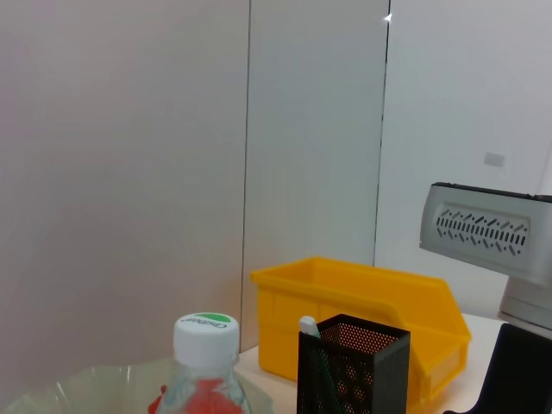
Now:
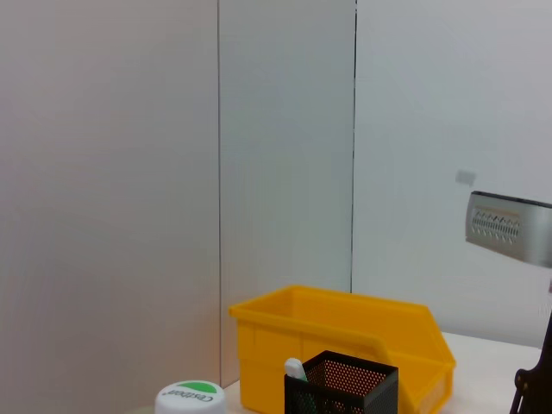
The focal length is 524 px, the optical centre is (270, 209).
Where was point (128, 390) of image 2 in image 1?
[152, 343]
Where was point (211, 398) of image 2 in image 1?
[225, 326]
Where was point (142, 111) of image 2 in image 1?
[174, 77]
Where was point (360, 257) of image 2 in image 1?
[384, 236]
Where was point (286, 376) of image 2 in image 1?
[300, 333]
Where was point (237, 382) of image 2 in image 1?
[256, 346]
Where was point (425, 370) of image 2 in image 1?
[440, 342]
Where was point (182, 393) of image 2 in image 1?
[199, 321]
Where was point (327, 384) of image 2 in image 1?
[340, 343]
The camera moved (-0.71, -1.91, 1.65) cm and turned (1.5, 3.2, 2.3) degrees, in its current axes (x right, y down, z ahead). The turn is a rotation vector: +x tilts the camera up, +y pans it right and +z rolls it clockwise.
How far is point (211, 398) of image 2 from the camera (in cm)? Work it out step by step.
Match in image 1: (225, 326)
Lens distortion: small
Corrected for the turn = (225, 326) rotated by (-1.5, -3.2, -2.3) degrees = (200, 344)
Parallax in y = 344 - 398 = -54 px
Pixels from centre = 344 - 209 = 135 px
Depth = (focal length · move down - pixels from centre · move ahead) / parallax = (524 · (-1.91) - 135 · 1.65) / (-54) = (-1000.84 - 222.75) / (-54) = -1223.59 / (-54) = 22.7 cm
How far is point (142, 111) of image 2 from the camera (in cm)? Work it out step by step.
Match in image 1: (174, 77)
Lens distortion: small
Corrected for the turn = (174, 77) rotated by (-1.5, -3.2, -2.3) degrees = (139, 95)
Parallax in y = 95 - 111 = -16 px
Pixels from centre = 95 - 209 = -114 px
Depth = (focal length · move down - pixels from centre · move ahead) / parallax = (524 · (-1.91) - (-114) · 1.65) / (-16) = (-1000.84 - (-188.1)) / (-16) = -812.74 / (-16) = 50.8 cm
